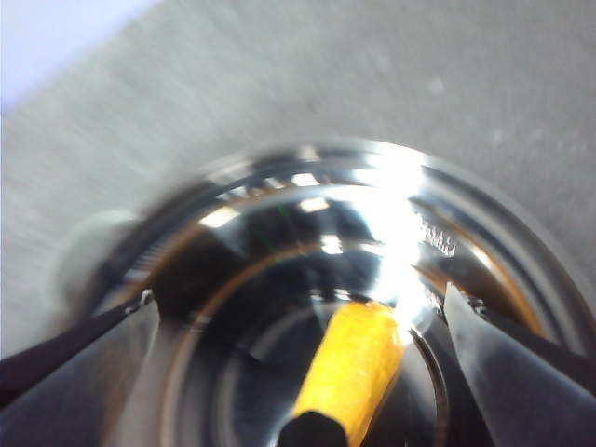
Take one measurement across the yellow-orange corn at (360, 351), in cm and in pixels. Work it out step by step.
True span: about 6.2 cm
Endpoints: (331, 419), (381, 305)
Span in pixels = sqrt((381 - 331)^2 + (419 - 305)^2) = 124 px
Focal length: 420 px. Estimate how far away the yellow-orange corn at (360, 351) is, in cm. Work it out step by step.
Depth = focal length * true span / span in pixels = 420 * 6.2 / 124 = 21.0 cm
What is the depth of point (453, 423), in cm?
21.4
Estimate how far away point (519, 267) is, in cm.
17.9
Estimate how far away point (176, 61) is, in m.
0.501
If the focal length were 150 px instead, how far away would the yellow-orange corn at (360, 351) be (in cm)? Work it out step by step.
Depth = focal length * true span / span in pixels = 150 * 6.2 / 124 = 7.5 cm
